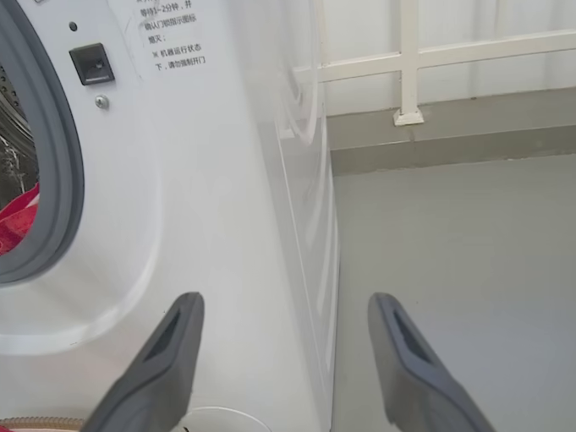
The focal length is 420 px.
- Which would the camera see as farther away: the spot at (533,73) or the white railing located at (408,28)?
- the spot at (533,73)
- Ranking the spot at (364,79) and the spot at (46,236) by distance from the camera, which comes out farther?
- the spot at (364,79)
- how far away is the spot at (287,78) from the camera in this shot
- 30.7 cm
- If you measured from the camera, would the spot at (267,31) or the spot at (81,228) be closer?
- the spot at (267,31)
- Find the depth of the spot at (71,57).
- 23.2 cm
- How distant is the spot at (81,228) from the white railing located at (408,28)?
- 74.2 cm
